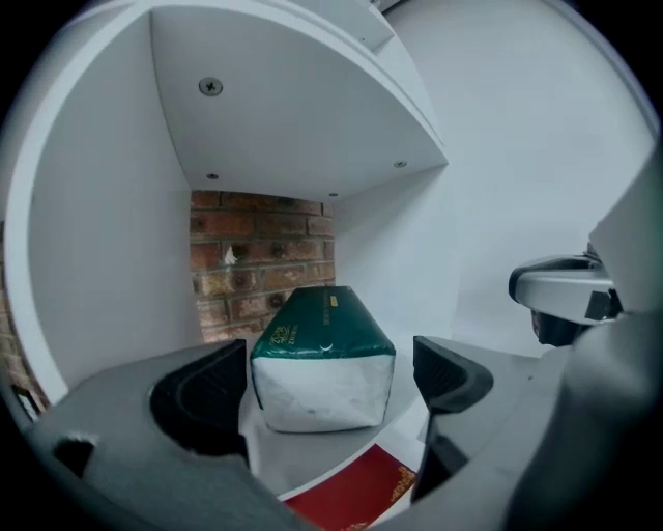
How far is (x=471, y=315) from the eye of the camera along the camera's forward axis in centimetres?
14.2

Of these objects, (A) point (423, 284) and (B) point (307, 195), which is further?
(B) point (307, 195)

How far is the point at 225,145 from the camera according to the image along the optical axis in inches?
4.18

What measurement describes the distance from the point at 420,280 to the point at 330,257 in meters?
0.280

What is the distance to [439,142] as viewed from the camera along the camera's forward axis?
13.2 centimetres

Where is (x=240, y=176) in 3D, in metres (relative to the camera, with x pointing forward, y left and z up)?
(0.170, 0.119, 0.114)

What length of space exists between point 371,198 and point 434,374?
0.243 meters

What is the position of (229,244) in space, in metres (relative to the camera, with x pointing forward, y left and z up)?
(0.279, 0.207, 0.041)

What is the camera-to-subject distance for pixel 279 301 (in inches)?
13.85

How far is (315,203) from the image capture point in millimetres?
396

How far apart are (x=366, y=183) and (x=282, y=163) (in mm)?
125

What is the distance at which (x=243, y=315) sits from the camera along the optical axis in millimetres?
302

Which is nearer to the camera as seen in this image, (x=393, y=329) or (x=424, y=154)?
(x=424, y=154)

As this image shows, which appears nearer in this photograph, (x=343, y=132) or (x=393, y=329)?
(x=343, y=132)

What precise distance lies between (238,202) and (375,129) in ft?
0.952

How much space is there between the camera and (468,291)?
146 mm

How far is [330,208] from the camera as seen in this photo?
431mm

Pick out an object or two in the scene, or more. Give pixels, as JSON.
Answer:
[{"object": "tissue pack", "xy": [321, 357]}]
